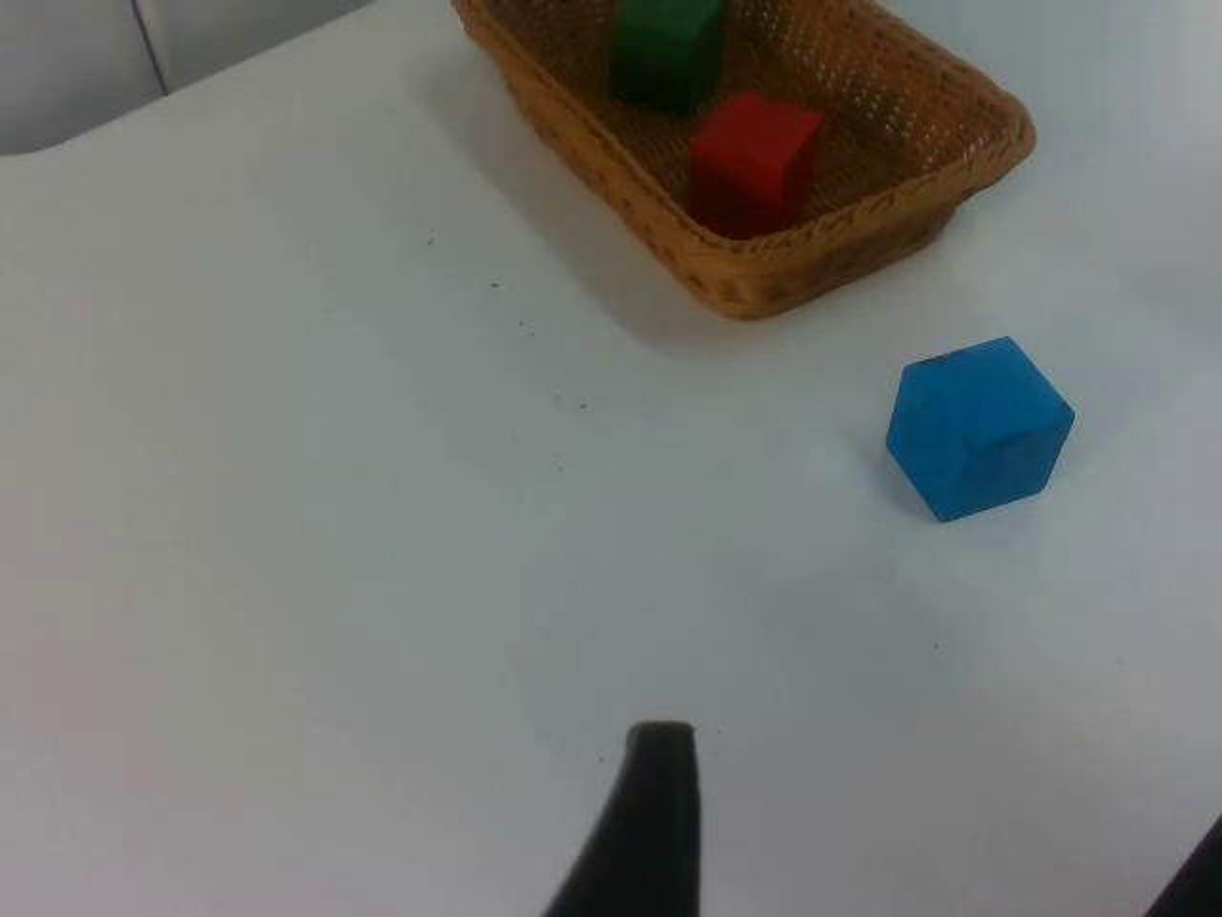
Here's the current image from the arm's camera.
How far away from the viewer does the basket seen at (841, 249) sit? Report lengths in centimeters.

52.7

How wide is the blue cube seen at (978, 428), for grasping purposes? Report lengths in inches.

2.9

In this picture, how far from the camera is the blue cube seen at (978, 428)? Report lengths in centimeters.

46.3

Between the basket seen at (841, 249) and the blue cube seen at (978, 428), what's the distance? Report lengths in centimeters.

11.3

